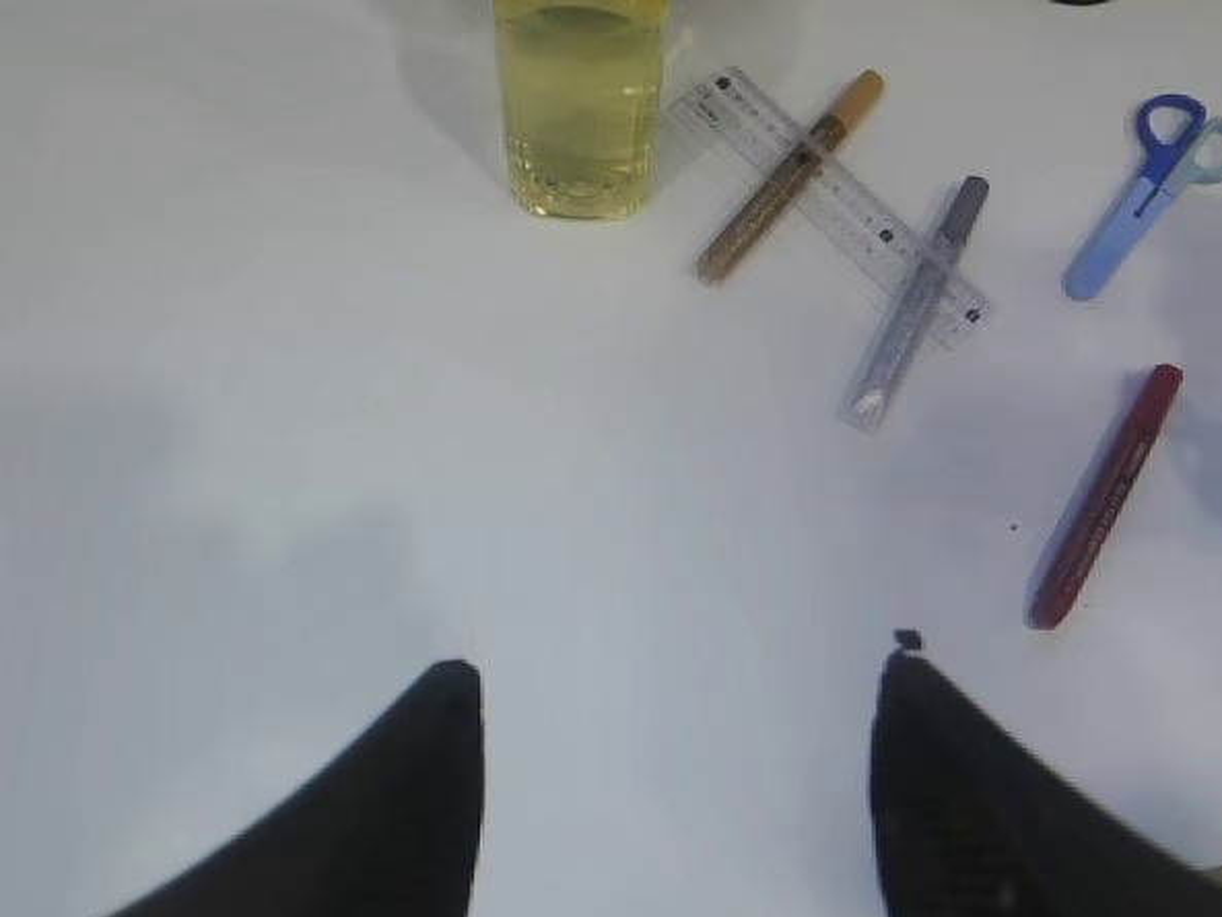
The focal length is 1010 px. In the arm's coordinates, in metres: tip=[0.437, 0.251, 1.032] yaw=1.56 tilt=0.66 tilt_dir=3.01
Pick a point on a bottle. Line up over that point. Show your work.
Bottle: pixel (580, 106)
Where the gripper would land: (601, 752)
Gap right in the picture ≈ -0.016 m
Gap up in the picture ≈ 0.224 m
Picture right, in the arm's axes = (cos(yaw), sin(yaw)) = (cos(1.56), sin(1.56)) = (0.011, 1.000)
Picture up, in the arm's axes = (-sin(yaw), cos(yaw)) = (-1.000, 0.011)
Move = gap right * picture right + gap up * picture up = -0.016 * (0.011, 1.000) + 0.224 * (-1.000, 0.011) = (-0.224, -0.014) m
New position = tip + move = (0.437, 0.251) + (-0.224, -0.014) = (0.213, 0.237) m
Distance to move = sqrt((-0.224)^2 + (-0.014)^2) = 0.224 m
Already lined up (within 0.02 m)? 0.224 >= 0.02, so no
